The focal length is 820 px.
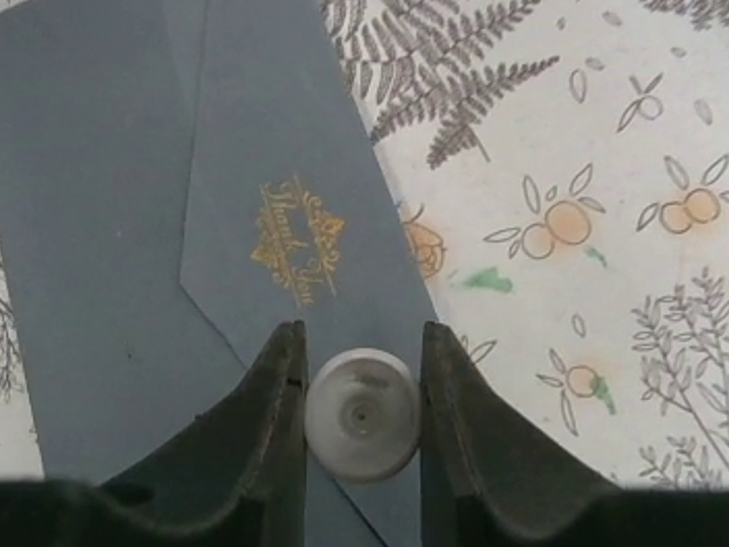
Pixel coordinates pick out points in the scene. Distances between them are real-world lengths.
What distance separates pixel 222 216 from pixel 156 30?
6.5 cm

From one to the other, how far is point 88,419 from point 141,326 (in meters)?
0.029

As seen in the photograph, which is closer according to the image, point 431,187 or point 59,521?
point 59,521

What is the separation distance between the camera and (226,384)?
224 millimetres

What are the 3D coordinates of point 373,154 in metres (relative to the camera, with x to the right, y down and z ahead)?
(0.003, -0.034, 0.233)

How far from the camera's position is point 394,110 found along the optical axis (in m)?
0.235

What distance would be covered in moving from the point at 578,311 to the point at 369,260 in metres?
0.058

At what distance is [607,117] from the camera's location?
228 millimetres

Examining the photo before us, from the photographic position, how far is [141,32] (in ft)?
0.816

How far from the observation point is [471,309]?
0.221 metres

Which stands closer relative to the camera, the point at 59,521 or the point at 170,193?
the point at 59,521

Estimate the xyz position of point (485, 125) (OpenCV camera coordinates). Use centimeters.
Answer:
(3.5, -4.2, 23.2)

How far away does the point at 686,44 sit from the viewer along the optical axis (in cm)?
23.0

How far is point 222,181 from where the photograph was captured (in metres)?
0.236

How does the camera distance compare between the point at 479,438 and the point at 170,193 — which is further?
the point at 170,193

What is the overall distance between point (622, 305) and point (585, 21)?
84 millimetres

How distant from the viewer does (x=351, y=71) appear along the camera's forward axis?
9.41 inches
